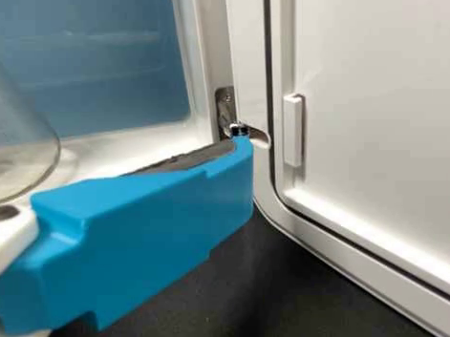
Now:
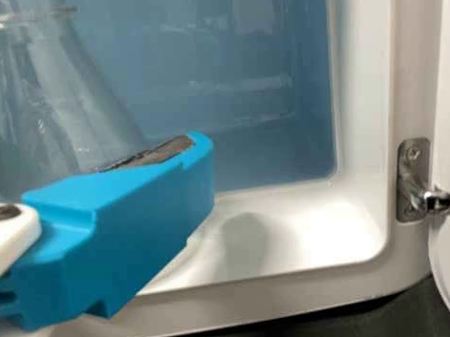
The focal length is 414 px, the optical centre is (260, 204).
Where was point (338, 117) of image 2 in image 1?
[187, 70]
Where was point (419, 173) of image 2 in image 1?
[232, 112]
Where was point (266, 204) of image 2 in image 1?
[136, 142]
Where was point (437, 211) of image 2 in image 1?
[240, 137]
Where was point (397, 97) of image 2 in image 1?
[209, 56]
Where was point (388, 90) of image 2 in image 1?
[202, 50]
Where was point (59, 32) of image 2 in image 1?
out of view
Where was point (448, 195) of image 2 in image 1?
[245, 125]
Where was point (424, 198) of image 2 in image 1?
[230, 127]
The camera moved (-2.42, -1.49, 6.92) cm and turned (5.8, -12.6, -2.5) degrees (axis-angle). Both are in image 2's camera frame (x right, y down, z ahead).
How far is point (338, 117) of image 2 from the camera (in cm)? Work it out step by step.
Match in image 1: (187, 70)
Lens distortion: small
Corrected for the turn = (187, 70) rotated by (-5.8, 12.6, 2.5) degrees = (284, 116)
Parallax in x = 284 - 338 = -54 px
Pixels from centre = 284 - 260 = 24 px
Depth = (focal length · move right - pixels from centre · move ahead) / parallax = (414 · (-2.42) - 24 · 6.92) / (-54) = (-1001.88 - 166.08) / (-54) = -1167.96 / (-54) = 21.6 cm
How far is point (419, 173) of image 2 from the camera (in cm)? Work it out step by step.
Match in image 1: (232, 112)
Lens distortion: small
Corrected for the turn = (232, 112) rotated by (-5.8, 12.6, 2.5) degrees = (326, 155)
Parallax in x = 326 - 419 = -93 px
Pixels from centre = 326 - 260 = 66 px
Depth = (focal length · move right - pixels from centre · move ahead) / parallax = (414 · (-2.42) - 66 · 6.92) / (-93) = (-1001.88 - 456.72) / (-93) = -1458.6 / (-93) = 15.7 cm
